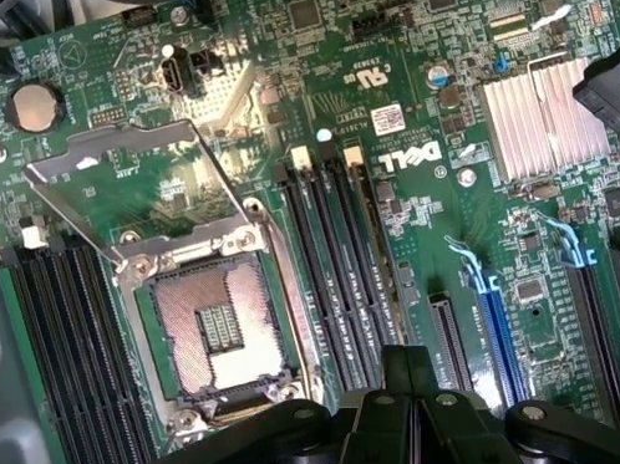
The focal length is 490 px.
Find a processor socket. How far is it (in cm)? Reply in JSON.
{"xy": [220, 327], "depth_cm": 21.7}
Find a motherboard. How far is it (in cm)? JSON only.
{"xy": [345, 36], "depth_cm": 21.2}
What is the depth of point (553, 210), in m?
0.214
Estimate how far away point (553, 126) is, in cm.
20.1
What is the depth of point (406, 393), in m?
0.112
